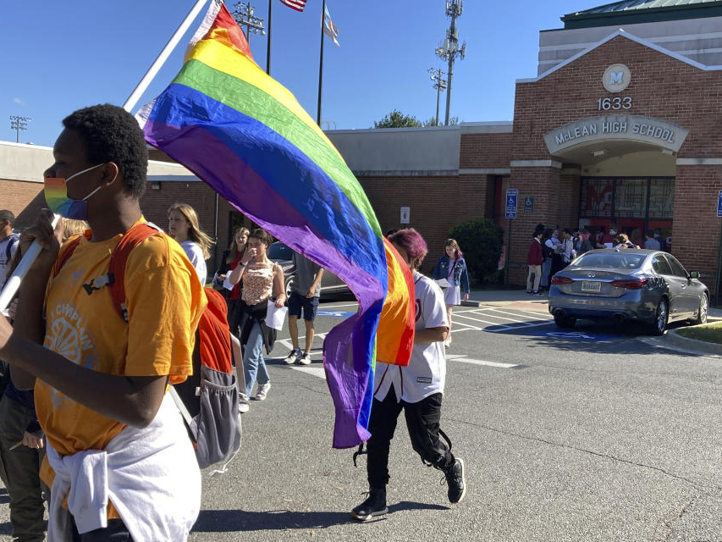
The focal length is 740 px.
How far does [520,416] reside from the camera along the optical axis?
720cm

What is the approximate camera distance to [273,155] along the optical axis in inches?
113

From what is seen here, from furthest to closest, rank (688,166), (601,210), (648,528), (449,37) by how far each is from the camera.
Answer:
1. (449,37)
2. (601,210)
3. (688,166)
4. (648,528)

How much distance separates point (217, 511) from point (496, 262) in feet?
65.9

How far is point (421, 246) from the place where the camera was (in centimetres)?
472

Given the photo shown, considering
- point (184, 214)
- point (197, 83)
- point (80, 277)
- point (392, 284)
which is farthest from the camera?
point (184, 214)

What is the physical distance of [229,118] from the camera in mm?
2946

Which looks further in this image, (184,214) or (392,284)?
(184,214)

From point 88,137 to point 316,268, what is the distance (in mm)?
7796

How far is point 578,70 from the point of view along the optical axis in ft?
75.1

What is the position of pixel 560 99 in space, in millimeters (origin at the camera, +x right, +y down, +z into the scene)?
(6200, -5321, 23108)

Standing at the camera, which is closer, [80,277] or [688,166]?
[80,277]

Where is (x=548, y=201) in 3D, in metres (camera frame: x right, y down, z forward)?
(5.91, -2.17, 23.42)

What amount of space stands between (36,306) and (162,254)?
0.57 meters

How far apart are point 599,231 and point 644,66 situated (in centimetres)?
595

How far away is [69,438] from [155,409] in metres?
0.30

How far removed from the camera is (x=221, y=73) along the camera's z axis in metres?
3.09

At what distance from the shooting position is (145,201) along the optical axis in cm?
3425

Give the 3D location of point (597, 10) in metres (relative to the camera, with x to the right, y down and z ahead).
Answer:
(13.60, -14.93, 42.73)

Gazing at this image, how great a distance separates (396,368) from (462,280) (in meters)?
8.29

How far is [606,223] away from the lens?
2580 cm

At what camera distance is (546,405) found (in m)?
7.70

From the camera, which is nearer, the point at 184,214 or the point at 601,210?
the point at 184,214
